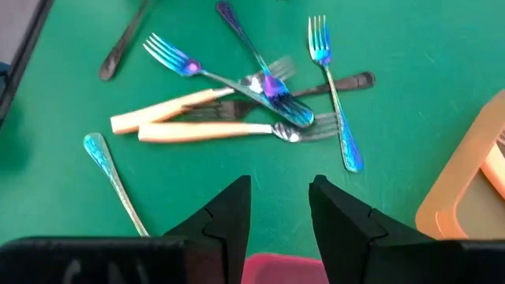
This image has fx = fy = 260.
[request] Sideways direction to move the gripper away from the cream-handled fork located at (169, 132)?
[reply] Right
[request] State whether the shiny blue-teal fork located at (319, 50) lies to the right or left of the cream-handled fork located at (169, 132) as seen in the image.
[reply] Right
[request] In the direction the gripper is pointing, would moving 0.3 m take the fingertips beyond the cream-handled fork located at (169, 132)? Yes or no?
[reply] Yes
